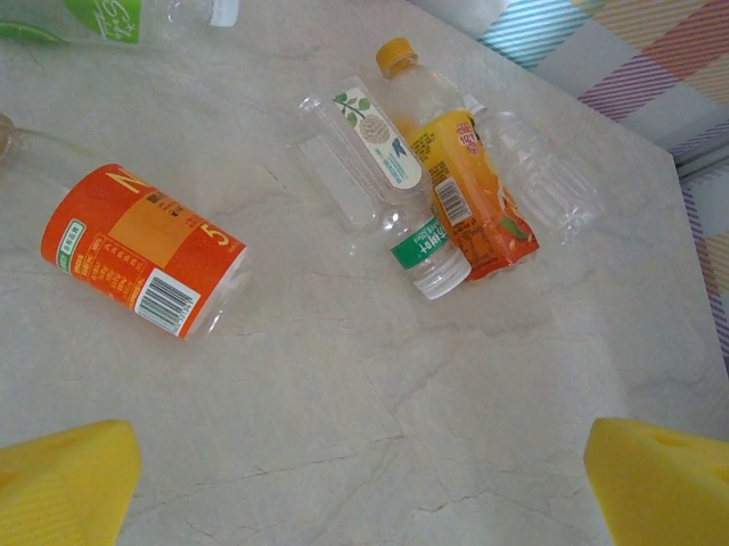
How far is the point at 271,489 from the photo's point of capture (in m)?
0.25

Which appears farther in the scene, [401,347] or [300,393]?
[401,347]

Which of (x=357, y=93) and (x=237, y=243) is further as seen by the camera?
(x=357, y=93)

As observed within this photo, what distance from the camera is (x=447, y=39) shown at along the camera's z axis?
1.542 feet

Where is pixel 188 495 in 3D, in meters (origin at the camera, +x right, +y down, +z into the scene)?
(-0.088, 0.115, 0.230)

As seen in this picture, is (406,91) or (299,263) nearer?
(299,263)

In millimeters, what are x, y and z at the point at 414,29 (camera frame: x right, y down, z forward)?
(56, -248, 448)

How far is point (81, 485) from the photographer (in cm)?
7.5

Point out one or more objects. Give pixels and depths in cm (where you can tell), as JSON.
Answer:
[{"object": "crushed clear plastic bottle", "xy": [142, 256]}, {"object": "table", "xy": [343, 377], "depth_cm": 29.4}, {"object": "clear white-capped bottle", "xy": [393, 193]}, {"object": "slim orange-labelled bottle", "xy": [461, 188], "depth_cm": 33.4}]

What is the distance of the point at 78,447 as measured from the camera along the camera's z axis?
7.6cm

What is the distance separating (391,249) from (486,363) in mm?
126

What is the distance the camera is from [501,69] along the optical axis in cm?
50.4

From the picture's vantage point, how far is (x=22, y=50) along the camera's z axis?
0.26 metres

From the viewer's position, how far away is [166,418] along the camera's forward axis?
9.32 inches

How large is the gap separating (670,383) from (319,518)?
418 mm

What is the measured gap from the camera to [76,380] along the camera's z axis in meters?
0.22

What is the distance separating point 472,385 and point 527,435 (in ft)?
0.21

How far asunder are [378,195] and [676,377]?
1.383 feet
